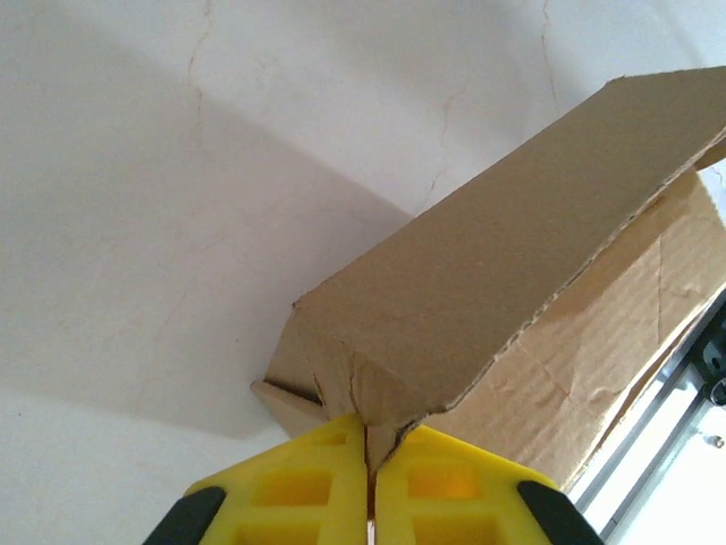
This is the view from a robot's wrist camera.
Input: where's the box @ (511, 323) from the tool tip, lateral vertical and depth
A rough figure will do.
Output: right 2 centimeters, up 3 centimeters, back 0 centimeters
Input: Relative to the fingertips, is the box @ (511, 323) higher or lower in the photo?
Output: higher
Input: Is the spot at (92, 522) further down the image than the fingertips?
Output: yes
